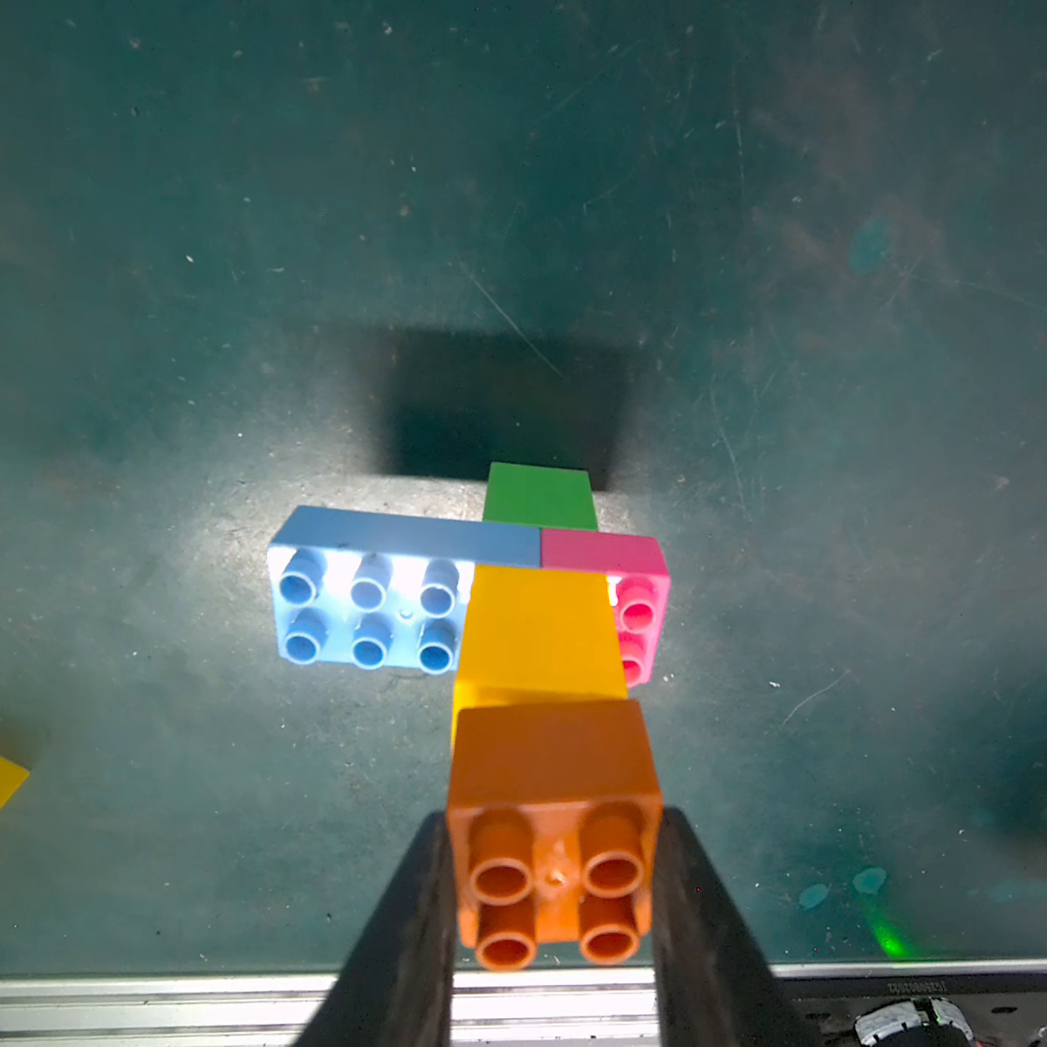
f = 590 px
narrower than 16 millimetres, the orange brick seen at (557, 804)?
No.

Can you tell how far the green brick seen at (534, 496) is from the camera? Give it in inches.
6.7 inches.

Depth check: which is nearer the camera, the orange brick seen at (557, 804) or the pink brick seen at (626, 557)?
The orange brick.

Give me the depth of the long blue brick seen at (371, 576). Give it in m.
0.137 metres.

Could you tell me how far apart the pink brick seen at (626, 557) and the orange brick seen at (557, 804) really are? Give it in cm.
6.8 centimetres.

